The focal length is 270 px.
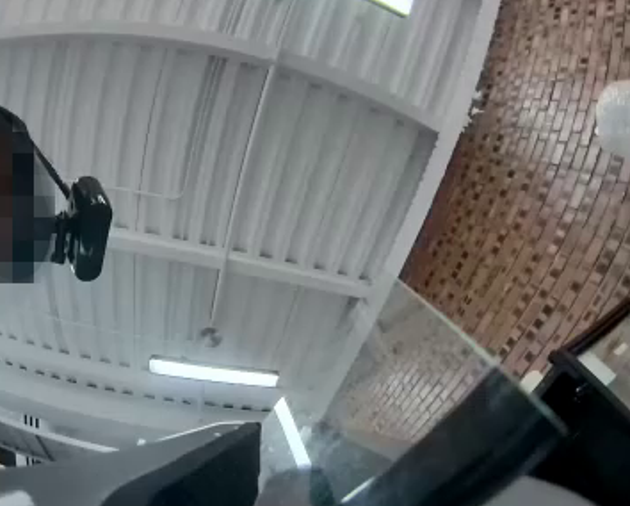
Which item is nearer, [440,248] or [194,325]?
[440,248]

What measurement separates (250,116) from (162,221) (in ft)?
3.509

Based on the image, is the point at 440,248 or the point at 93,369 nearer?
the point at 440,248

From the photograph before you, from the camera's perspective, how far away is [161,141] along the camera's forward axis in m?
1.810

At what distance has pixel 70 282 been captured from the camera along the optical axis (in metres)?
1.951

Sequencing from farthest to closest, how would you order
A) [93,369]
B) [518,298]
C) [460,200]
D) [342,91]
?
[93,369] → [342,91] → [460,200] → [518,298]

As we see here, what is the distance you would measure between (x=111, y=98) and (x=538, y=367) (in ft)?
10.010

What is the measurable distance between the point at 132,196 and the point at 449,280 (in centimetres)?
238.7

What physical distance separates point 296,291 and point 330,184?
100.5cm

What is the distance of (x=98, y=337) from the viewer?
86.23 inches

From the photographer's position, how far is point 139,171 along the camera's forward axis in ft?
6.047

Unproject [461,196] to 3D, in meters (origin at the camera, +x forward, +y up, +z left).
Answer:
(1.657, 0.381, -0.945)

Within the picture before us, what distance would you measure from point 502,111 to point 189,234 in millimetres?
2389

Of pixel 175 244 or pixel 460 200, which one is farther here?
pixel 175 244

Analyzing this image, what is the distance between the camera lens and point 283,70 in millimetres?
1798

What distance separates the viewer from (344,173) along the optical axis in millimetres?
2194

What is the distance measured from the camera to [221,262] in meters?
2.019

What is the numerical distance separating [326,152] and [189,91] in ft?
3.666

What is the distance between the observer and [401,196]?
2368 millimetres

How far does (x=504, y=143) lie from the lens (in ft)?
4.589

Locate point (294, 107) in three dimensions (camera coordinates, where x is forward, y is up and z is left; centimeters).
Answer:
(195.0, 109.7, 13.9)

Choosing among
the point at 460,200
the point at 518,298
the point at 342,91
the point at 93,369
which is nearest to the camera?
the point at 518,298

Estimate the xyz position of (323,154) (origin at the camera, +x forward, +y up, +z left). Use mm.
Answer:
(2109, 780, -68)
